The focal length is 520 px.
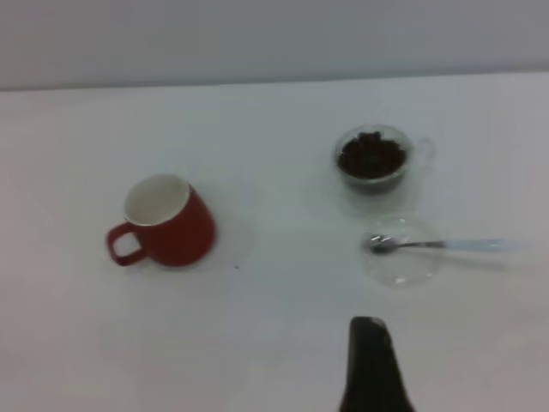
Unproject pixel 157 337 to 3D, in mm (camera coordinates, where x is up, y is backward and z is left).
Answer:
(-138, -569, 122)

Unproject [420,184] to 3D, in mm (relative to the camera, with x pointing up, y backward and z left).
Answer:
(30, -615, -177)

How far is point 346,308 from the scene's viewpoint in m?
0.540

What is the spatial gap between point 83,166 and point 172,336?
0.328 m

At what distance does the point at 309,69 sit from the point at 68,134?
0.387 metres

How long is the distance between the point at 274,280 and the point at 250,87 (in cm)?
34.3

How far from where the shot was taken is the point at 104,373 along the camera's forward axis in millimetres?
558

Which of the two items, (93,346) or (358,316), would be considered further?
(93,346)

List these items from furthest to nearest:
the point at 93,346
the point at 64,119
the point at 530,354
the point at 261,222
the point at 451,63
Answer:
the point at 64,119, the point at 451,63, the point at 261,222, the point at 93,346, the point at 530,354

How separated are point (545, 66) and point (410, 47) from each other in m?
0.175

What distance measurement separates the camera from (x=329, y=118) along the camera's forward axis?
28.21 inches

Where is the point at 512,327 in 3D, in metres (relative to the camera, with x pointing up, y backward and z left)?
(-0.109, -0.491, -0.226)

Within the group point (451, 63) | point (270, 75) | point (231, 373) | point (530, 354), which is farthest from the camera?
point (270, 75)

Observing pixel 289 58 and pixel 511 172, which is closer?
pixel 511 172

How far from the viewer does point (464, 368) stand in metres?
0.478

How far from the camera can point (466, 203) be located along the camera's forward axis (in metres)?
0.585

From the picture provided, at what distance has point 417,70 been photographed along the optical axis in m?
0.728

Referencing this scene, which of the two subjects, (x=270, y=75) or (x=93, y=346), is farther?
(x=270, y=75)

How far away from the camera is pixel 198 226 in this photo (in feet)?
1.941

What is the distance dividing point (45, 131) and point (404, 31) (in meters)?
0.564

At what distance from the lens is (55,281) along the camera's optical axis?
0.649 meters

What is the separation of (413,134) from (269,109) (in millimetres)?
208

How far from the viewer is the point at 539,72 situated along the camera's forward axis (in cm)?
69.2
